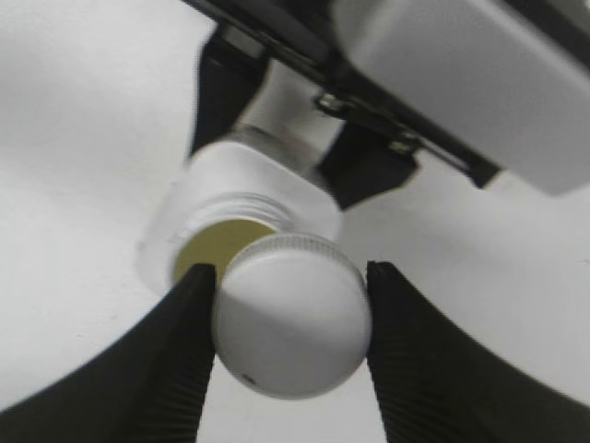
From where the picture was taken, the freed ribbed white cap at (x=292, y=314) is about 10.9 cm away.
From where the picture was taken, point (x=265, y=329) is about 11.0 cm away.
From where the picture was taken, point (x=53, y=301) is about 23.7 cm away.
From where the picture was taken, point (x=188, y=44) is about 22.4 cm away.
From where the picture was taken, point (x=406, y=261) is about 25.2 cm away.
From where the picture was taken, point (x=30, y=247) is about 23.2 cm away.
